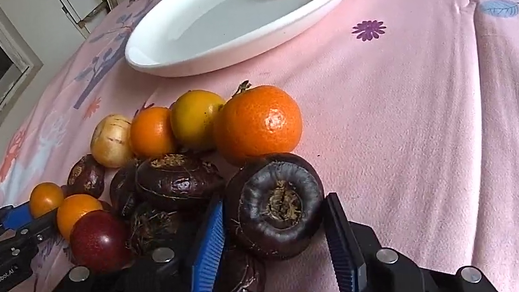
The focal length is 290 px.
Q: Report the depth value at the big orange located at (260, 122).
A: About 131 millimeters.
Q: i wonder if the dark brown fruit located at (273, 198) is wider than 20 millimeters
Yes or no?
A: Yes.
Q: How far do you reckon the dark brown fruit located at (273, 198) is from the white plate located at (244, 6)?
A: About 240 millimeters.
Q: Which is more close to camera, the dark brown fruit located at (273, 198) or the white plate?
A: The dark brown fruit.
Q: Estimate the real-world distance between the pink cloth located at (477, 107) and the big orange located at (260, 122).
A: About 115 millimeters.
